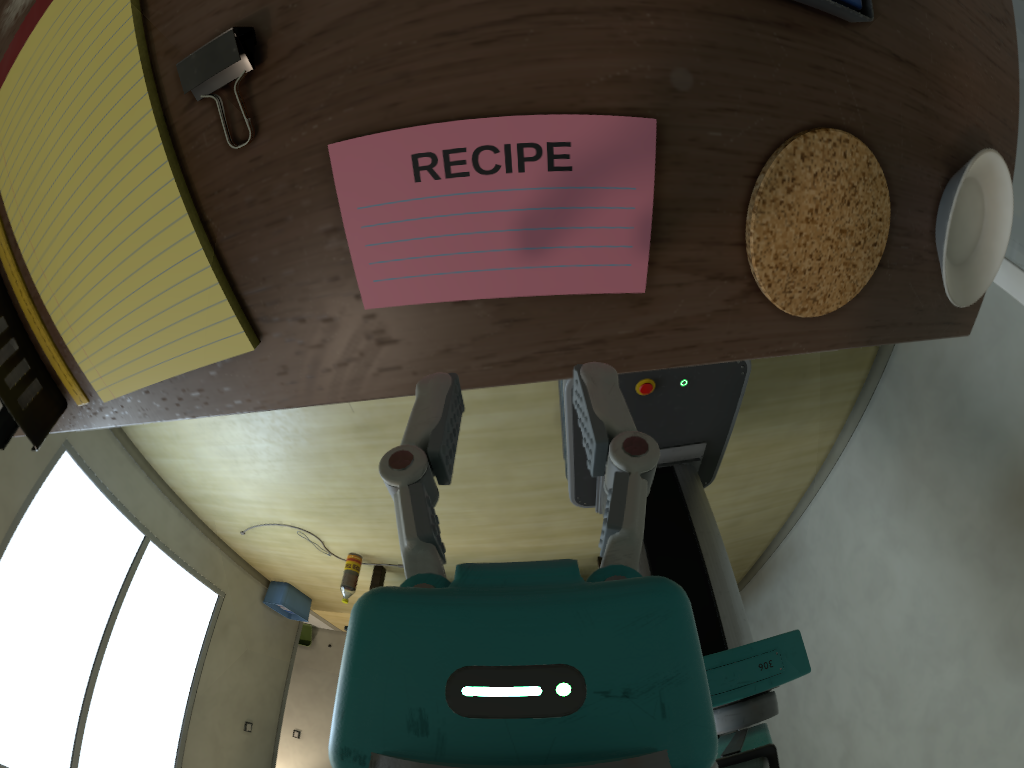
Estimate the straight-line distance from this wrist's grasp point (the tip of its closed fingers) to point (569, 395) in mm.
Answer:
789

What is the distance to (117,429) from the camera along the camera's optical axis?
136.5 centimetres

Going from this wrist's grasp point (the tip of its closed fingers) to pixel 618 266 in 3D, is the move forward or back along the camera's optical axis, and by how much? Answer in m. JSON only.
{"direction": "forward", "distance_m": 0.038}

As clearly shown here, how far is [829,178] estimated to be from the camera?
0.391 ft

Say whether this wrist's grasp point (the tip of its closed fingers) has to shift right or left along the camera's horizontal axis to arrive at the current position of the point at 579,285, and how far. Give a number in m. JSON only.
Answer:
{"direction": "right", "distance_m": 0.027}

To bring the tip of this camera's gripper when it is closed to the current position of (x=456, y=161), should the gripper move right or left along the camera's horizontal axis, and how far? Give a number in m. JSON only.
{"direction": "left", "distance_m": 0.023}

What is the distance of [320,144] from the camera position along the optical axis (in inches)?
4.87

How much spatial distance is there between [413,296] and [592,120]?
0.342ft

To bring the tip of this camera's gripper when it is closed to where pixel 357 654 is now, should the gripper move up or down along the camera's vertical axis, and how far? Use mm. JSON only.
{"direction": "down", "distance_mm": 34}

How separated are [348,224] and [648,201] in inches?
4.83

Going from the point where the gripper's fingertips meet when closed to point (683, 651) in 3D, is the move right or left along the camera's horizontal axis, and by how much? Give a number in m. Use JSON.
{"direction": "right", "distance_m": 0.023}

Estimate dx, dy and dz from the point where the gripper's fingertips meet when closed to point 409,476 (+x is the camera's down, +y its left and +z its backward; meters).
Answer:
(0.015, 0.026, 0.029)

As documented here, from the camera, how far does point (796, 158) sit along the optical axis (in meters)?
0.117

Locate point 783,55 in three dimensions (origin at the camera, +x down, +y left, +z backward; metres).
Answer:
(-0.136, -0.112, -0.093)

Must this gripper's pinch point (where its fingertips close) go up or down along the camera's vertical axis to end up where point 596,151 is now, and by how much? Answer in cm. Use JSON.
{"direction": "up", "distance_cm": 9.4}

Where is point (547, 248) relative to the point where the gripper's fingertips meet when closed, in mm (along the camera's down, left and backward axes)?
(-62, -13, -33)

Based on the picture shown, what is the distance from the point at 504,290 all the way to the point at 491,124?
70 mm

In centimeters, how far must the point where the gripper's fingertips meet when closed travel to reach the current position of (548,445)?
129.9

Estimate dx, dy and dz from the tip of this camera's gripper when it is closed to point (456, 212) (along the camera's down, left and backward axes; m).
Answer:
(-0.074, 0.024, -0.023)

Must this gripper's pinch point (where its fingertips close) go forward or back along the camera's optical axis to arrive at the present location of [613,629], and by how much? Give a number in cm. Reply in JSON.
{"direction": "back", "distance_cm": 7.2}
